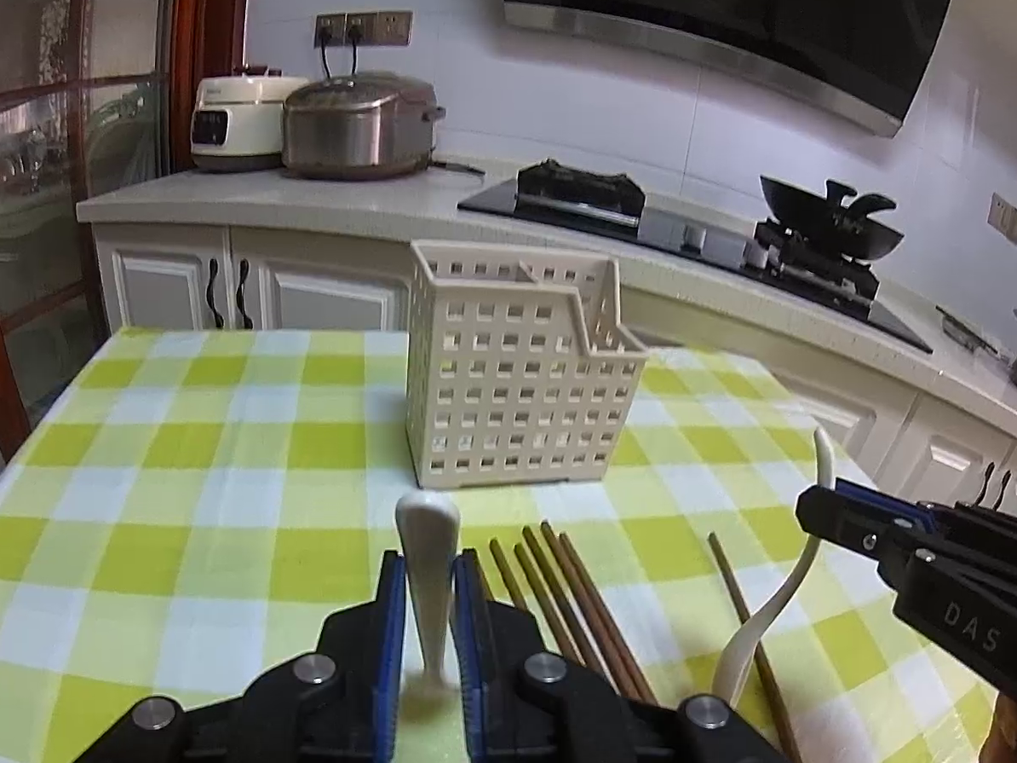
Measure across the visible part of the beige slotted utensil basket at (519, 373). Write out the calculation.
Real span ~ 16.3 cm
Opposite edges: (523, 483), (529, 247)
Span in the image = sqrt((529 - 523)**2 + (483 - 247)**2) = 236 px
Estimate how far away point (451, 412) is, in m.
0.31
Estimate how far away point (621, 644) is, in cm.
25.8
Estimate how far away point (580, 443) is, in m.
0.35
